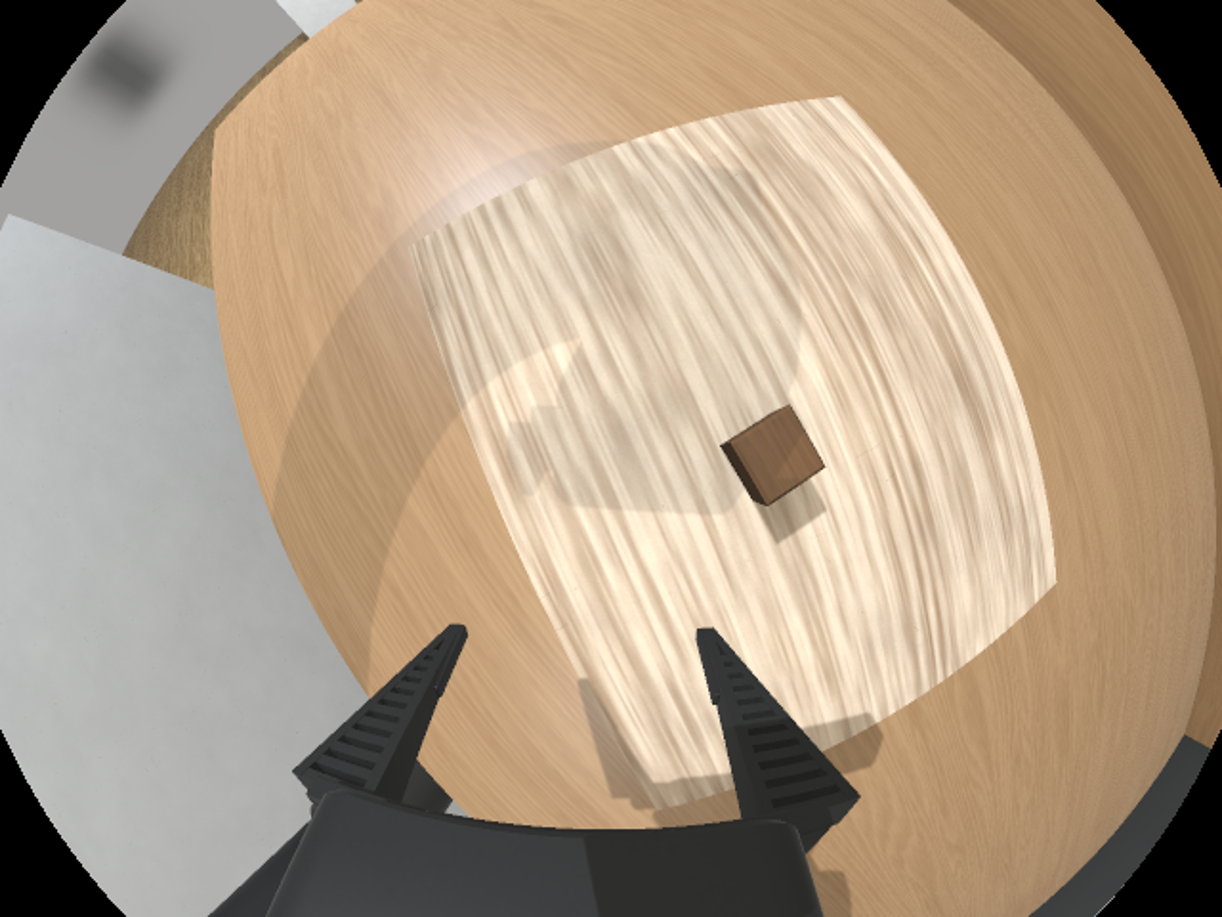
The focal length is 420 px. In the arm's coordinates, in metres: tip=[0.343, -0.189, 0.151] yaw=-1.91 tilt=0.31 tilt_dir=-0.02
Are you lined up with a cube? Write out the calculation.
Cube: pixel (774, 455)
Where the gripper would land: (604, 581)
Error right in the picture ≈ 0.066 m
Error up in the picture ≈ 0.054 m
Picture right, in the arm's axes = (cos(yaw), sin(yaw)) = (cos(-1.91), sin(-1.91)) = (-0.333, -0.943)
Picture up, in the arm's axes = (-sin(yaw), cos(yaw)) = (0.943, -0.333)
Move = error right * picture right + error up * picture up = 0.066 * (-0.333, -0.943) + 0.054 * (0.943, -0.333) = (0.029, -0.080) m
Target = tip + move = (0.343, -0.189) + (0.029, -0.080) = (0.372, -0.269) m
Distance to move = sqrt(0.029^2 + (-0.080)^2) = 0.085 m
Lined up (within 0.02 m)? 0.085 >= 0.02, so no
